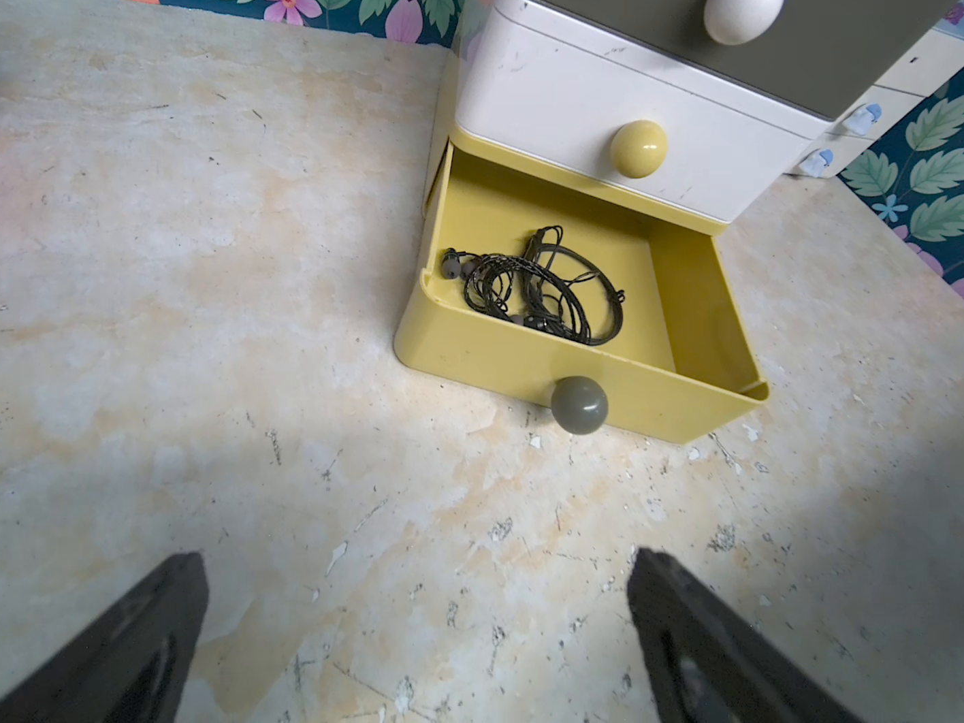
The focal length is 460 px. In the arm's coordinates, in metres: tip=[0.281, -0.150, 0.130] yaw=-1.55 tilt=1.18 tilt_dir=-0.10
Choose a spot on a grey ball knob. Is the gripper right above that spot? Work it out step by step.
Grey ball knob: pixel (578, 404)
Spot straight below the gripper: (346, 645)
Offset right in the image ≈ 0.102 m
Offset up in the image ≈ 0.094 m
Image right, in the arm's axes = (cos(yaw), sin(yaw)) = (cos(-1.55), sin(-1.55)) = (0.021, -1.000)
Image up, in the arm's axes = (-sin(yaw), cos(yaw)) = (1.000, 0.021)
Move = offset right * image right + offset up * image up = 0.102 * (0.021, -1.000) + 0.094 * (1.000, 0.021) = (0.096, -0.100) m
Goal = tip + move = (0.281, -0.150) + (0.096, -0.100) = (0.377, -0.250) m
Length of the move = sqrt(0.096^2 + (-0.100)^2) = 0.139 m
Lined up (within 0.02 m)? 0.139 >= 0.02, so no
